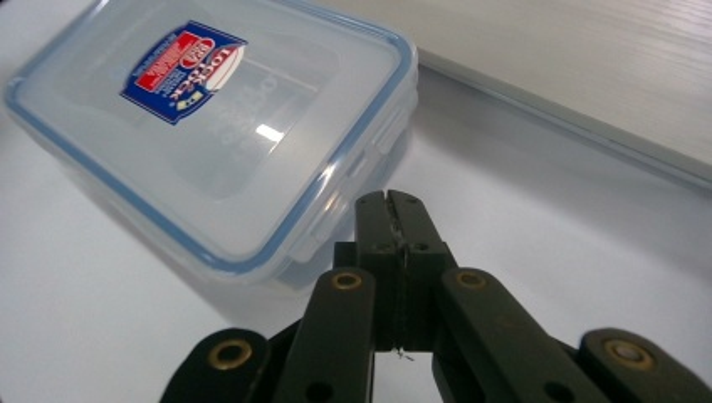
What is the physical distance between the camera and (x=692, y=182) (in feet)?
0.566

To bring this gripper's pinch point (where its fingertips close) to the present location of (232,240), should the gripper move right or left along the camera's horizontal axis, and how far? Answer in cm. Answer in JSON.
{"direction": "left", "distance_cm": 5.3}

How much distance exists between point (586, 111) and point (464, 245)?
0.091 metres

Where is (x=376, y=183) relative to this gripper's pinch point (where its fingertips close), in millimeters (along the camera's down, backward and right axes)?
(-16, -93, 3)

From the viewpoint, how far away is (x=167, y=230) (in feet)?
0.459

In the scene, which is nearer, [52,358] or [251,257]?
[251,257]

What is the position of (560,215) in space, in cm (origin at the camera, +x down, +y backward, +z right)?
(0.7, -17.9, 10.1)

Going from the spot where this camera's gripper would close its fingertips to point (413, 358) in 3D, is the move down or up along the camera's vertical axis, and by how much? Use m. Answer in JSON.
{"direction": "down", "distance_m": 0.064}

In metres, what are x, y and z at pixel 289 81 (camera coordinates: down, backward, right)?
(-0.050, -0.153, -0.028)

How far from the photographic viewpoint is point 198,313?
0.192 meters

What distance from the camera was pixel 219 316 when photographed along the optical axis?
19.0cm

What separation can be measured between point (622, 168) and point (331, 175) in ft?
0.501

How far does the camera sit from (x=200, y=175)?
14.3cm

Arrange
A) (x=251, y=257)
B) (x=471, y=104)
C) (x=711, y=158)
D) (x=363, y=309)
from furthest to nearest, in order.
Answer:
1. (x=471, y=104)
2. (x=711, y=158)
3. (x=251, y=257)
4. (x=363, y=309)

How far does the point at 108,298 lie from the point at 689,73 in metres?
0.329

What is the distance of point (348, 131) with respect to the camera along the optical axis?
0.450ft

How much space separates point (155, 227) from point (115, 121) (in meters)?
0.058

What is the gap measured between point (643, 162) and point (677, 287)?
6.2cm

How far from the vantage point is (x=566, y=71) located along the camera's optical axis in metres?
0.193

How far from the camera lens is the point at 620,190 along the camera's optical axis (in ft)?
0.587

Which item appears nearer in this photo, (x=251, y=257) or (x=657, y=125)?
(x=251, y=257)

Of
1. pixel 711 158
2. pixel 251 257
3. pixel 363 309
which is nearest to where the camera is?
pixel 363 309

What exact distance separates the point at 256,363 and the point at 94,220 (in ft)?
0.761

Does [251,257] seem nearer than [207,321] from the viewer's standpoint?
Yes

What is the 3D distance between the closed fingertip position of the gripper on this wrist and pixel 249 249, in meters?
0.050

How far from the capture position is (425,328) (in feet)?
0.260

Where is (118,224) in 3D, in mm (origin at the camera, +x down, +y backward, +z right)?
(14, -225, -147)
